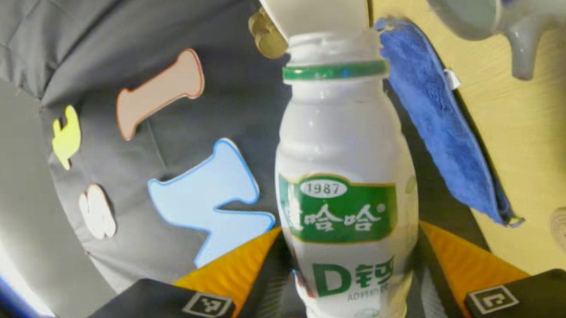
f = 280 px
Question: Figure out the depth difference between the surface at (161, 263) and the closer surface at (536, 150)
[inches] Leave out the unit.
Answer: 21.2

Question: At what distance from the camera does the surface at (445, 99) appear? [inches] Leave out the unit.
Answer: 11.4

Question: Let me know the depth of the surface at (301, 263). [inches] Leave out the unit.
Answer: 4.3

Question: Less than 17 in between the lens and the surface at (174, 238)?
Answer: no

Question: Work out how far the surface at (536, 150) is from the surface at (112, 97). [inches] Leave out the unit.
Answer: 41.7

